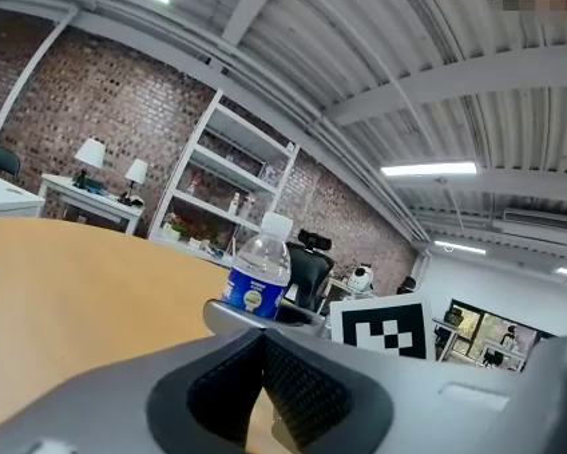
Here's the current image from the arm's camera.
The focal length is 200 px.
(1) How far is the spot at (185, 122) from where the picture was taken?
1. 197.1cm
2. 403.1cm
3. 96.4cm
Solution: 1
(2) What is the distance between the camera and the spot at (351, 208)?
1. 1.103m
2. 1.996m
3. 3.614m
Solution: 3
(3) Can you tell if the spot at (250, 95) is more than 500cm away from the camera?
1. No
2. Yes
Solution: 1
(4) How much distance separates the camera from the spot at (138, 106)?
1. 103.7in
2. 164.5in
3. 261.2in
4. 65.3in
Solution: 4
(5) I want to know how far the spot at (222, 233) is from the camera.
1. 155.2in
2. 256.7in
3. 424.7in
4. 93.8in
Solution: 4
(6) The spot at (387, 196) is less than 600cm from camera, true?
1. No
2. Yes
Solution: 2
